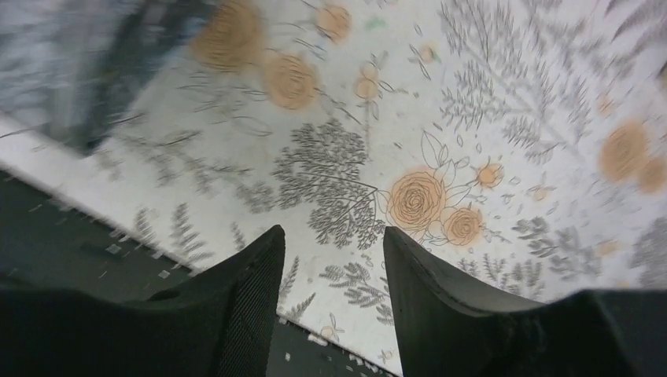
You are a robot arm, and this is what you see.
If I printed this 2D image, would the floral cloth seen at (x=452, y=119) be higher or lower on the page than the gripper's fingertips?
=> Higher.
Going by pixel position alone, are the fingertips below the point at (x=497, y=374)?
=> No.
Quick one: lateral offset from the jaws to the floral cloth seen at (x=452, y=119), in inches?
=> 2.9 inches right.
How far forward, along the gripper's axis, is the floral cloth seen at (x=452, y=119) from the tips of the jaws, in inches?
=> 3.5 inches.
